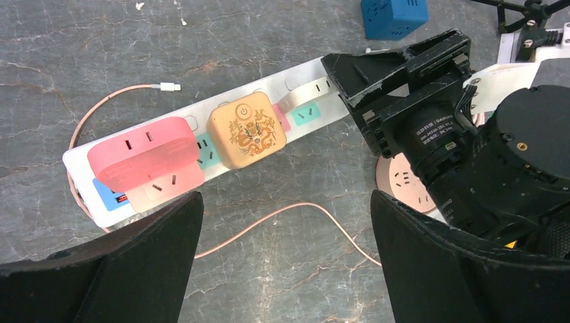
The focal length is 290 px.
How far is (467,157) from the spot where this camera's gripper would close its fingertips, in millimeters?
127

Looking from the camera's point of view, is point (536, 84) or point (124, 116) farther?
point (536, 84)

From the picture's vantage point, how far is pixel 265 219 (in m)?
0.347

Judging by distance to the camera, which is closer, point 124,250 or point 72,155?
point 124,250

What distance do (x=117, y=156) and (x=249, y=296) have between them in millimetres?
232

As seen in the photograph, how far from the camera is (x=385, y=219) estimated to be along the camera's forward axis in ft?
0.414

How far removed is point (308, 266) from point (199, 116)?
0.219 meters

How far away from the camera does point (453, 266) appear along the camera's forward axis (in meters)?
0.075

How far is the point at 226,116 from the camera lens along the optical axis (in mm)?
251

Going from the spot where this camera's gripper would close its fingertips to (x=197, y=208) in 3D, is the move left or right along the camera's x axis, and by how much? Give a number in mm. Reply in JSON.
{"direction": "left", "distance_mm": 42}

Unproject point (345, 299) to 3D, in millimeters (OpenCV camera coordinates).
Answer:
(72, 176, 373)

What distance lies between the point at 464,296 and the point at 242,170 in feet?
0.952

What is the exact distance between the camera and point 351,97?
0.240 metres

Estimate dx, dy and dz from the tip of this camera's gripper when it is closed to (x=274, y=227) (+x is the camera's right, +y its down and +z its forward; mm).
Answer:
(-16, 60, 200)

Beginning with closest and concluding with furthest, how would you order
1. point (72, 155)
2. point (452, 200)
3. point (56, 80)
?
point (452, 200) → point (72, 155) → point (56, 80)

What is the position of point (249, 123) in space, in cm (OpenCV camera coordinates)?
(-3.6, -3.4, 25.7)

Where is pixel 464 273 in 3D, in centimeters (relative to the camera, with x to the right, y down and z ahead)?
(4.3, 2.7, 7.0)

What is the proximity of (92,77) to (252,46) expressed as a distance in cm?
17.8

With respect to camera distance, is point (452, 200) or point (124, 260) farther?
point (452, 200)

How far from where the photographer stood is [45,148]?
280mm

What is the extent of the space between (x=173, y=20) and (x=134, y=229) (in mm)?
308

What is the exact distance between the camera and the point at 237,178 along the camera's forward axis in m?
0.340

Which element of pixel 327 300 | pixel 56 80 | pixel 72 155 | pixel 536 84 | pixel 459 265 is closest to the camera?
pixel 459 265

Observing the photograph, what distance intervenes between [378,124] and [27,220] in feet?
1.092

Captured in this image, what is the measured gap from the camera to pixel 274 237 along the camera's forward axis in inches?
13.72

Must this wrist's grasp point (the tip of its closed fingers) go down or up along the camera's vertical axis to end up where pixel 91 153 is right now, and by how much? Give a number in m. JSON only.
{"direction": "up", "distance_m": 0.024}

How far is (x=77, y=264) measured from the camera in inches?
2.46
